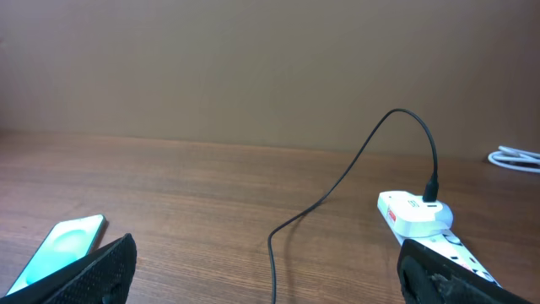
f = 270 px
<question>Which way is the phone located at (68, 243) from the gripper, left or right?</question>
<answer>Left, I think.</answer>
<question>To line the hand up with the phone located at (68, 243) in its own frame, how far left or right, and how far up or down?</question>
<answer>It's 0.263 meters left and 0.188 meters down in the gripper's frame.</answer>
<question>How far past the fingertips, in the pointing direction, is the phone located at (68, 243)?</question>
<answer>0.201 meters.</answer>
